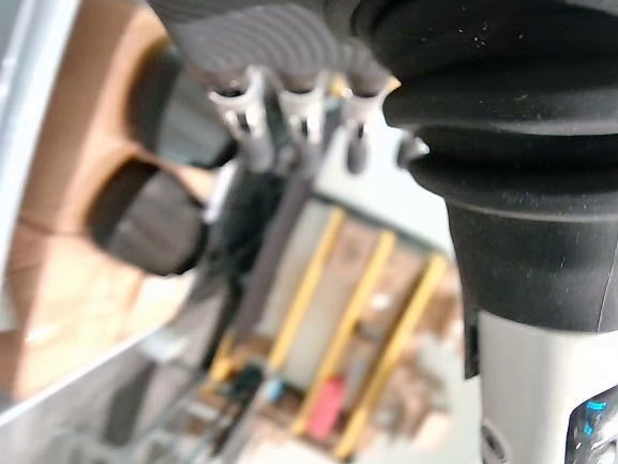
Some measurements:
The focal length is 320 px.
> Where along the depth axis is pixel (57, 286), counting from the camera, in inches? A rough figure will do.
15
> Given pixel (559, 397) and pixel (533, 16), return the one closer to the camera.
pixel (533, 16)
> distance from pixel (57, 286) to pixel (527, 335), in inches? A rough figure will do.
18
